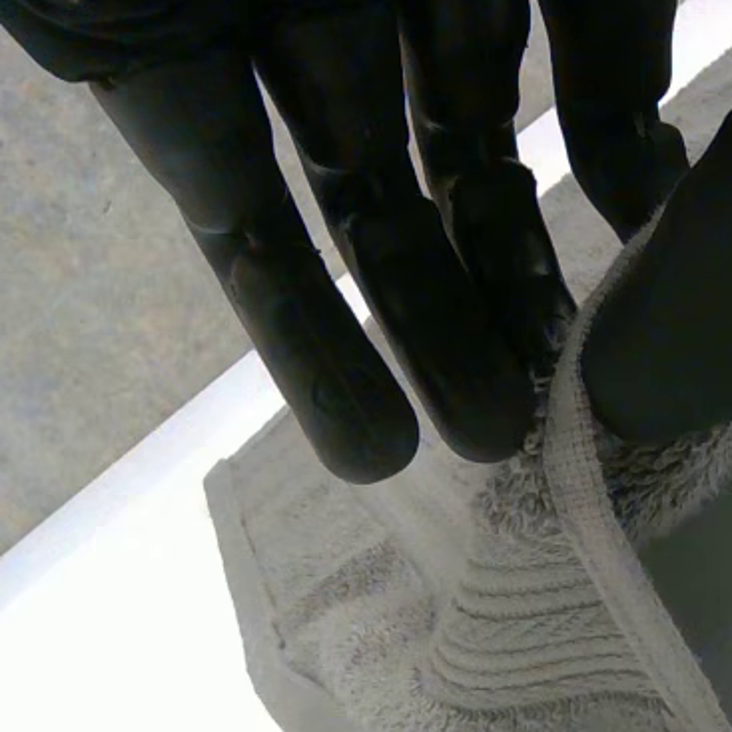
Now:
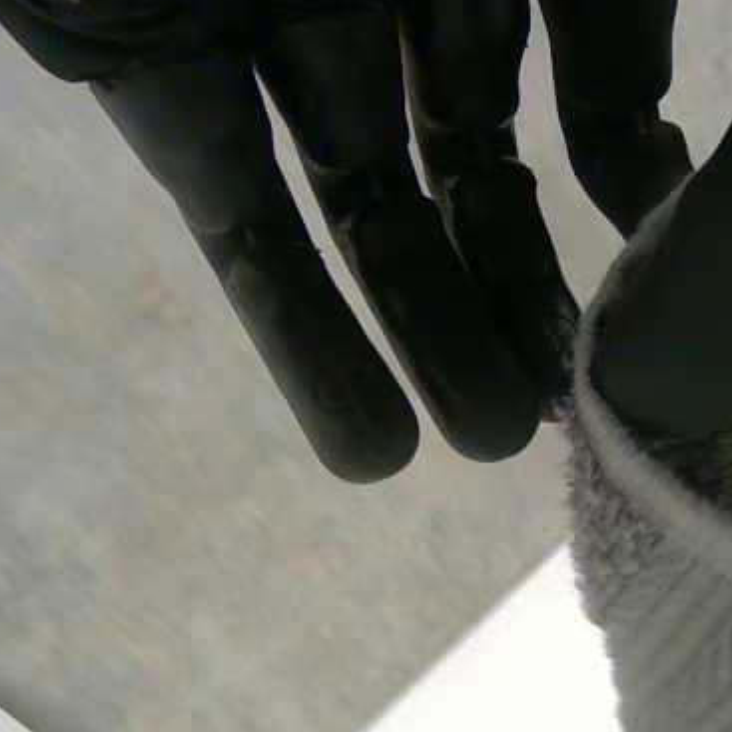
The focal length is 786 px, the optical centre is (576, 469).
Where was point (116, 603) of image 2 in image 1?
out of view
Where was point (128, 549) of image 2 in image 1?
out of view
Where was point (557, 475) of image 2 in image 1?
hidden
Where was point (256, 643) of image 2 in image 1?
out of view
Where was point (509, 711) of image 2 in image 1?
[260, 411]
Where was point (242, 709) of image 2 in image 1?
out of view
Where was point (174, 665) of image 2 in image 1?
out of view
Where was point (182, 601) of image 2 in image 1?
out of view
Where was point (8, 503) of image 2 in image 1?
out of view
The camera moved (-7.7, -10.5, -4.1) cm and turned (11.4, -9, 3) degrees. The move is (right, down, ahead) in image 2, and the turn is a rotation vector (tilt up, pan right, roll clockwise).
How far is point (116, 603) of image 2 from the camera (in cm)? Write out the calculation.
Same point in image 1: out of view, so can't triangulate
Depth by eye ~ 65.9 cm
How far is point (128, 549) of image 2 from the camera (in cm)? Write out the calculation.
Same point in image 1: out of view, so can't triangulate
Depth by eye ~ 65.7 cm
